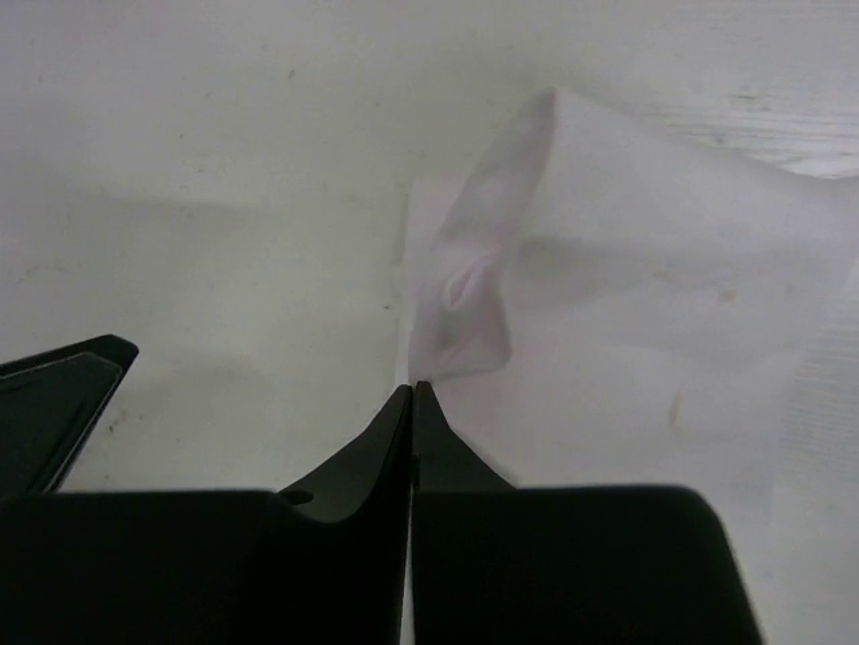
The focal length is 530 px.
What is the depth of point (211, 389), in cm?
31.7
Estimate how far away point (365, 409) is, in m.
0.289
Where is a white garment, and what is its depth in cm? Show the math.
Location: (624, 282)
Opposite edges: (405, 265), (790, 383)
Apparent size = √((790 − 405)² + (383 − 265)²) = 403 px
True size ≈ 18.6 cm
Distance = focal length × true size / apparent size = 530 × 18.6 / 403 = 24.5 cm
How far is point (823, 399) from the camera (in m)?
0.226
